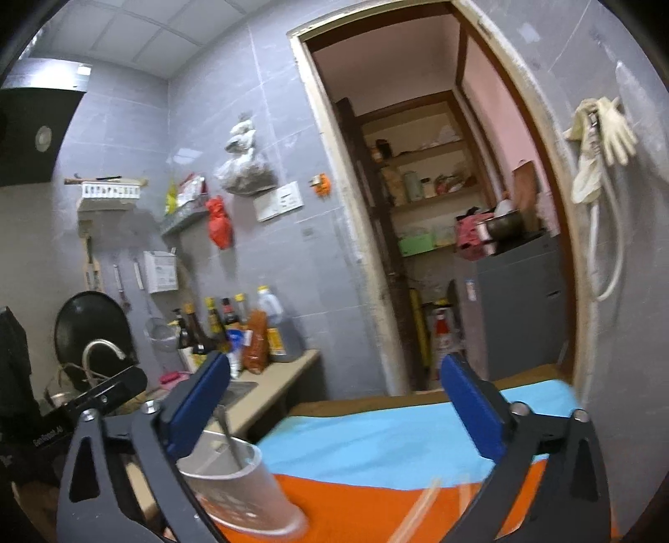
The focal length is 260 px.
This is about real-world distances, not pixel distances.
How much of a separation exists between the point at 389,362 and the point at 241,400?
0.47m

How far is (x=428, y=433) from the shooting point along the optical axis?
0.30 meters

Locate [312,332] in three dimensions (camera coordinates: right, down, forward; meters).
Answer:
(-0.065, 0.178, 0.845)

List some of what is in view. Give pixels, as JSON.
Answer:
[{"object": "single thin handle", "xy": [228, 435]}]

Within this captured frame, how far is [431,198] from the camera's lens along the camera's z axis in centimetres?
179.9

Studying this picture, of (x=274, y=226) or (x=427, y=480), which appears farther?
(x=274, y=226)

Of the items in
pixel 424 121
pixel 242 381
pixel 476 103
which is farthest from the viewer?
pixel 424 121

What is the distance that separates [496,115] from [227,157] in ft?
4.89

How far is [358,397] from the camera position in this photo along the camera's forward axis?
2.714ft

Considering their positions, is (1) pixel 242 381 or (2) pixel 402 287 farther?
(2) pixel 402 287

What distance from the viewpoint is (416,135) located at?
1.81 metres

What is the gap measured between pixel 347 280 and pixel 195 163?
0.82 metres

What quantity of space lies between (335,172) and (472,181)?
1.51 meters

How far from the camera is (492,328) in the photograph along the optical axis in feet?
3.14

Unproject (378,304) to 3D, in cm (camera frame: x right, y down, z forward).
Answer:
(14.0, 7.8, 76.8)

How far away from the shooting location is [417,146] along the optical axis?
182.4cm

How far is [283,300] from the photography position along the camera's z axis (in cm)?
86.1

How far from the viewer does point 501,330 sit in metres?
0.94
